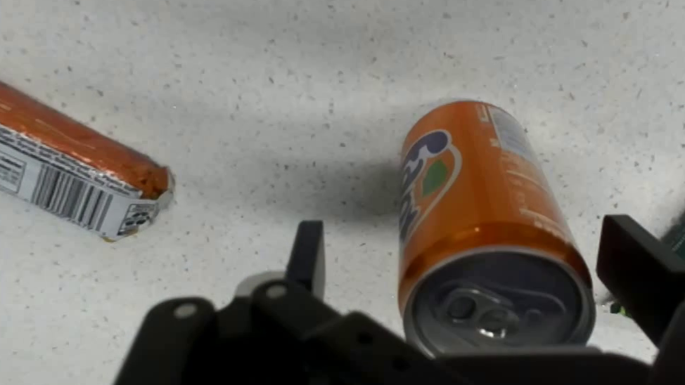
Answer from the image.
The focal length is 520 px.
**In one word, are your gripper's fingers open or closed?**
Open

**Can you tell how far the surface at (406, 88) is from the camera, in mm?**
219mm

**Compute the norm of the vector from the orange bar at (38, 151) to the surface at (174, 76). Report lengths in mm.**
66mm

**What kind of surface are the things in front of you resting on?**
They are on a pale, speckled surface.

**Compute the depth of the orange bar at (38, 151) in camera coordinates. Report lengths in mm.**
228mm

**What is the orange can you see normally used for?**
Holding a soft drink

